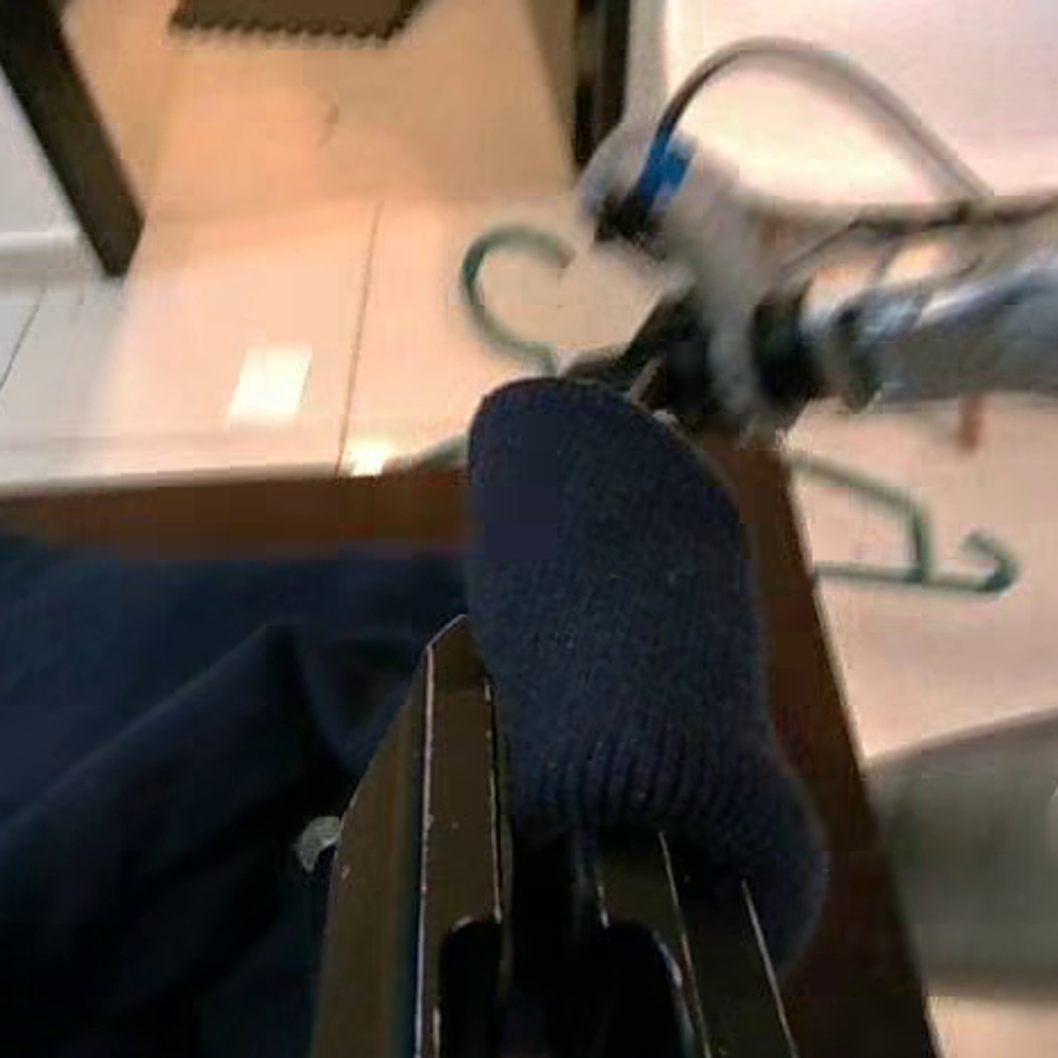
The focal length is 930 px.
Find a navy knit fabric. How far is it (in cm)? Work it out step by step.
Pixel: (620, 590)
Edges: (498, 713), (763, 647)
Span in pixels = √((763 - 498)² + (713 - 647)²) = 273 px
Actual span ≈ 2.4 cm
Distance from the camera = focal length · actual span / span in pixels = 930 · 2.4 / 273 = 8.2 cm
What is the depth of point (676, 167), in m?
0.370
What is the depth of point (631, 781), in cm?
6.6
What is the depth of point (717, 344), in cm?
39.7
